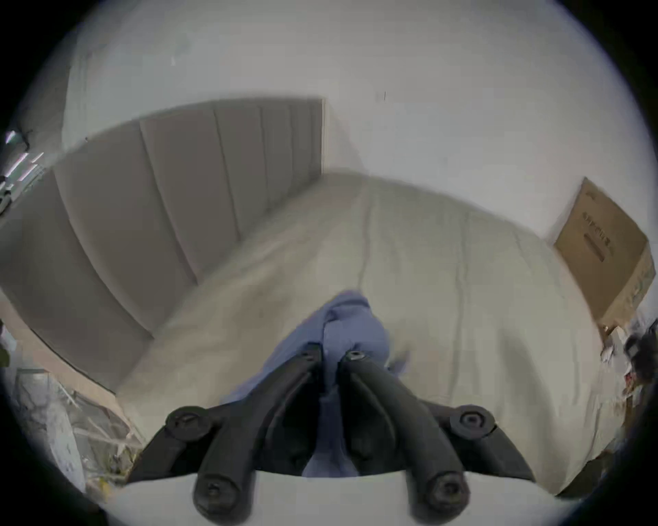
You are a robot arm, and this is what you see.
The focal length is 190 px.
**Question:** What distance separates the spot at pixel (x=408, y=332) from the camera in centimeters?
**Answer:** 32

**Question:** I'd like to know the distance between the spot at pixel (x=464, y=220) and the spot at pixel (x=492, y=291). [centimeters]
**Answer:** 39

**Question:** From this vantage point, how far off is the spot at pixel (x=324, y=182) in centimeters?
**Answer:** 89

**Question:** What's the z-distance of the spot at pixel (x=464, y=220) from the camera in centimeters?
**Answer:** 65

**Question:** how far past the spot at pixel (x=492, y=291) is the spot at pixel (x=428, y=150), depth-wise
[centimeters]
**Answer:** 36

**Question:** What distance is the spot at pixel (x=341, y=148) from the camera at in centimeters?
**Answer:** 87

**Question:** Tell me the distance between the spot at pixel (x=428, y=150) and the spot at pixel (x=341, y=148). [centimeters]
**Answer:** 43

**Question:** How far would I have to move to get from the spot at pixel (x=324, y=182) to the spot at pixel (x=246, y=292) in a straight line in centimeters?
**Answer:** 70

